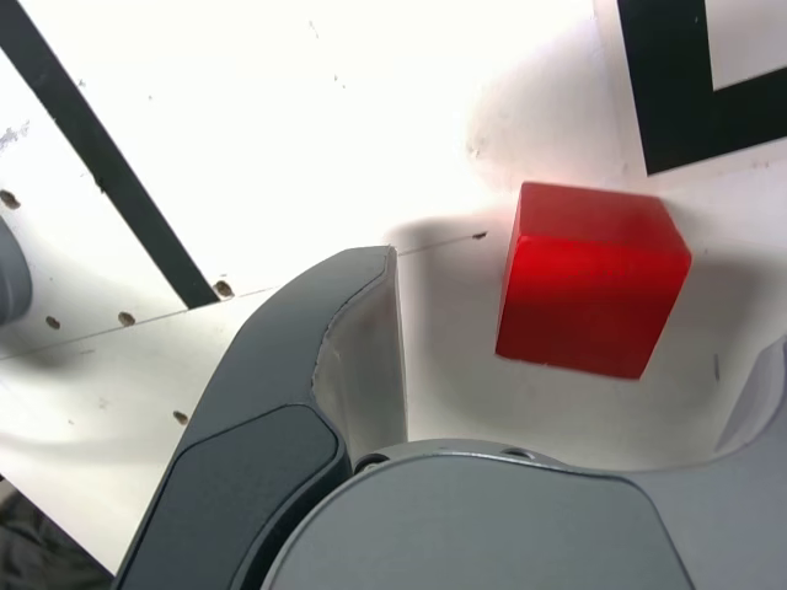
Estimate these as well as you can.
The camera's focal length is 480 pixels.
Query: What would the coordinates of the straight black tape strip be in the camera's reference frame (x forward, y right, z down), in cm?
Result: (18.7, -10.9, -4.8)
